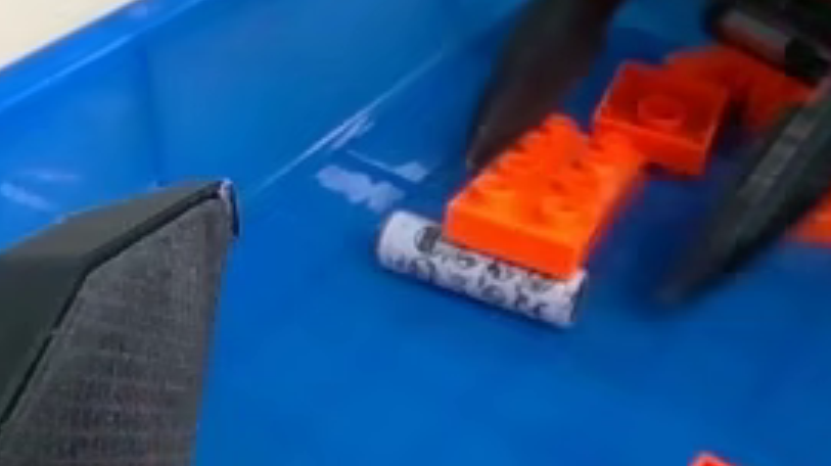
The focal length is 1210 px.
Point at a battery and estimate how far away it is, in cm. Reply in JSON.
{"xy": [479, 274], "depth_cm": 26.3}
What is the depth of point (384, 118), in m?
0.321
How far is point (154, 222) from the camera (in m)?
0.087
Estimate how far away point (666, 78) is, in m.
0.321
